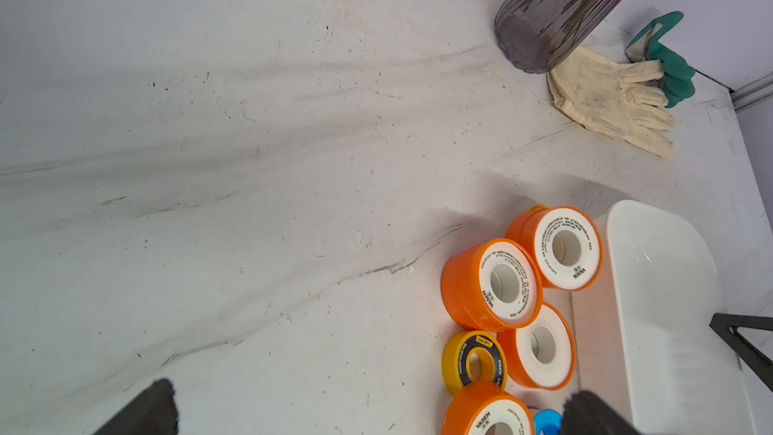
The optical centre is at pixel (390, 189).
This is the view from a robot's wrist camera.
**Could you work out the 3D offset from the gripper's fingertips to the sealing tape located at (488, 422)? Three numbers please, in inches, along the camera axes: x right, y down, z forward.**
3.1, 4.5, 8.0

